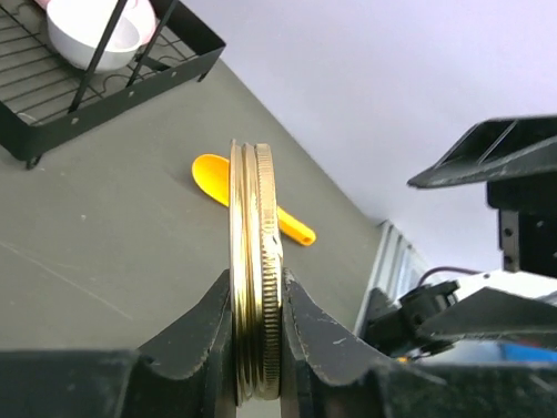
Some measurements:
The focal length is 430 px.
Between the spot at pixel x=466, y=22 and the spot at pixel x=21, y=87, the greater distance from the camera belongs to the spot at pixel x=466, y=22.
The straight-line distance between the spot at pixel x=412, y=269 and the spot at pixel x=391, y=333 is 27.4 cm.
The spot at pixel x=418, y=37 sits 71.6 cm from the camera.
